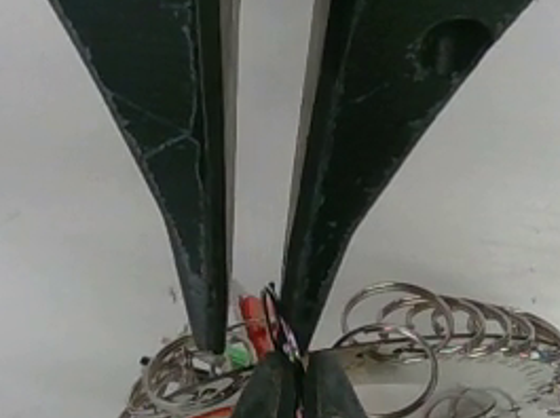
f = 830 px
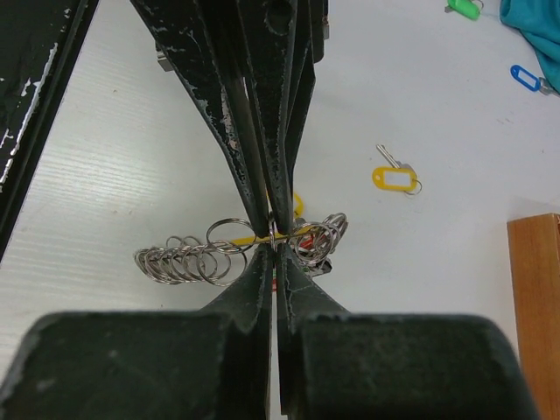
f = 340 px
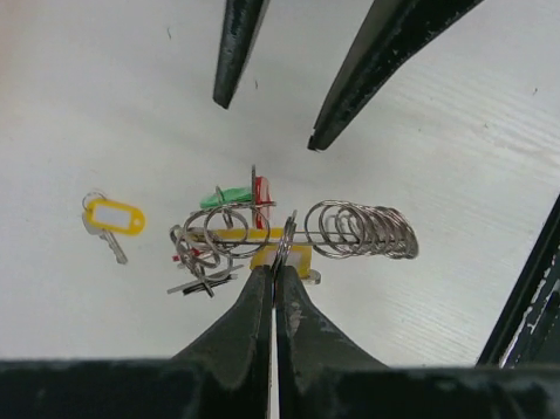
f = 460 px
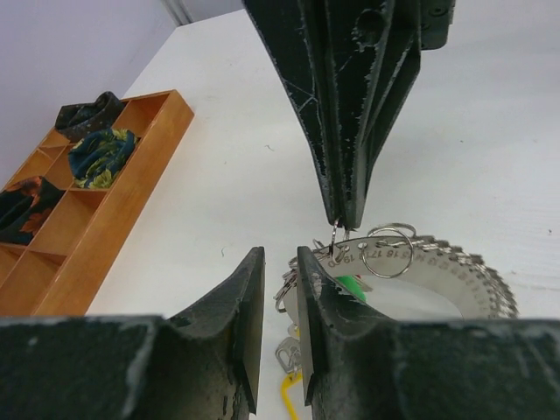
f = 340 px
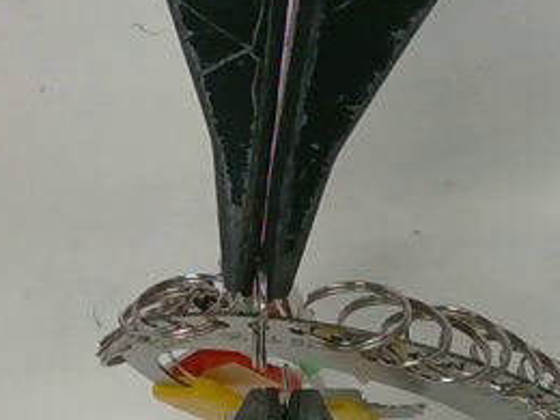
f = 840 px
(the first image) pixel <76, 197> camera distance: 310 mm
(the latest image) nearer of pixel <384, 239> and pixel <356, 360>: Pixel <356, 360>
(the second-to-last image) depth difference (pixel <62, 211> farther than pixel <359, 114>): 306 mm
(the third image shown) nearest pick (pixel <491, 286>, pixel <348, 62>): Pixel <348, 62>
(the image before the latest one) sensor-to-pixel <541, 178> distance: 255 mm
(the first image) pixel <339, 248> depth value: 121 mm
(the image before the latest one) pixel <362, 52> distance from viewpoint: 97 mm
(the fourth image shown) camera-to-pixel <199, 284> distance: 323 mm
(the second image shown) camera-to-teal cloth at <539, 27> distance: 449 mm
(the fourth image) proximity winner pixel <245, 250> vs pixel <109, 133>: Pixel <245, 250>
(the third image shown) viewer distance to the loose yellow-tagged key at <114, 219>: 359 mm
